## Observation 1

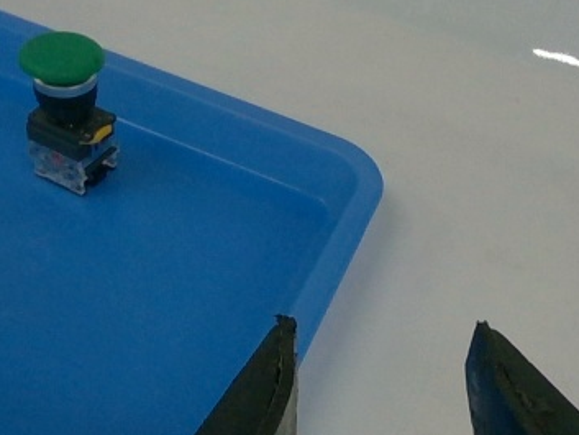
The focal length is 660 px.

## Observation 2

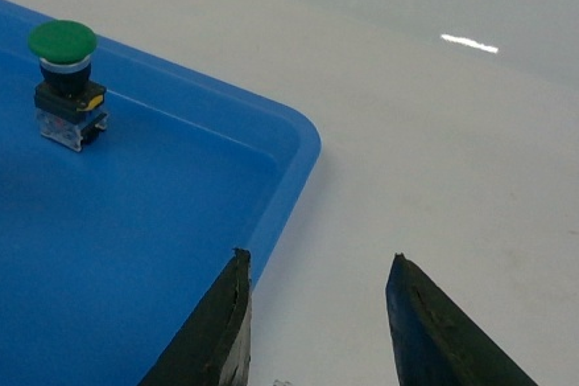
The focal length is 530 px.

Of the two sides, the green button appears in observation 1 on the left.
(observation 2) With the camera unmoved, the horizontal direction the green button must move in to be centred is right.
